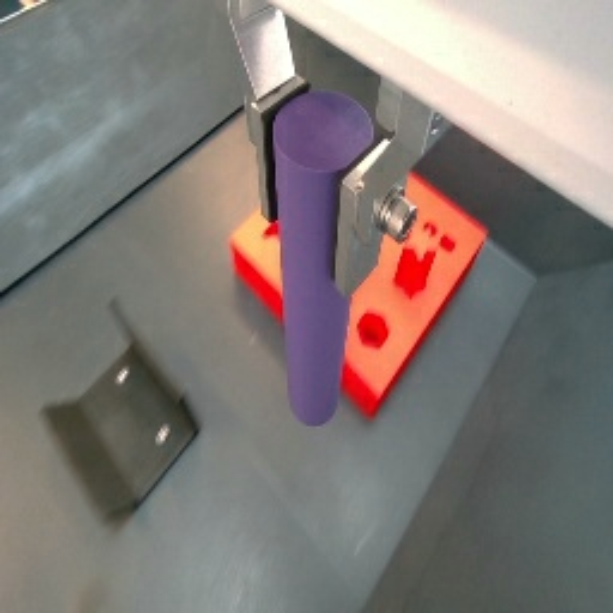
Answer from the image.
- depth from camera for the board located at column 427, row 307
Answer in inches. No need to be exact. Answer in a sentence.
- The estimated depth of the board located at column 427, row 307 from the camera is 16 in.
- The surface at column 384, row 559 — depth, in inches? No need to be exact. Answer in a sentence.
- The surface at column 384, row 559 sits 14 in from the camera.
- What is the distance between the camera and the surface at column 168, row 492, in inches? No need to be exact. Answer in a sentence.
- The estimated depth of the surface at column 168, row 492 from the camera is 15 in.
